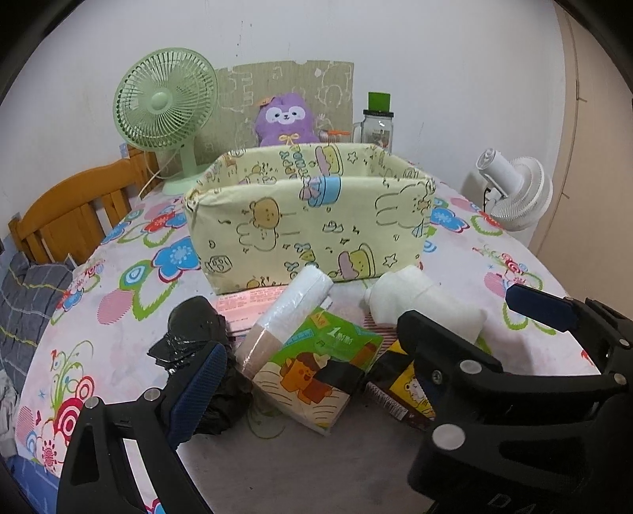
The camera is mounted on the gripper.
**Question:** Can you tell me whether the green desk fan at <166, 107> or the pink pack at <253, 301> is closer to the camera? Tell me briefly.
**Answer:** Looks like the pink pack.

**Question:** What depth does the camera see the green tissue pack at <321, 372> at, in inches? Tell me briefly.
**Answer:** Close to 5.1 inches.

**Question:** Checking: how far is the yellow animal-print tissue pack at <404, 392> from my camera right now, in inches? Answer in a sentence.
**Answer:** Its depth is about 4.7 inches.

